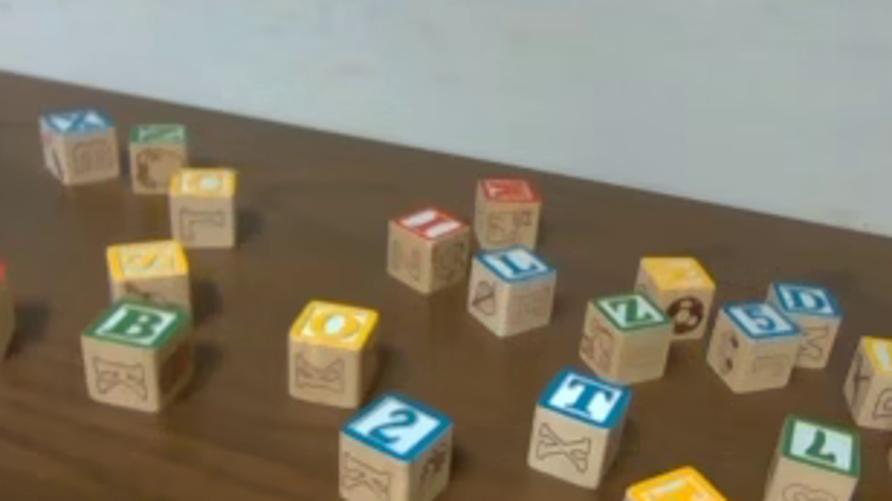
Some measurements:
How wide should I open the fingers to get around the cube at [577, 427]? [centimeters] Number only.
3.1
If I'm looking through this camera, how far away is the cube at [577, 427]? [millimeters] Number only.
350
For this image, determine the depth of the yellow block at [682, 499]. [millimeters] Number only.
315
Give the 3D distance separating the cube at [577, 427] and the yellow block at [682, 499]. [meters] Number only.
0.053
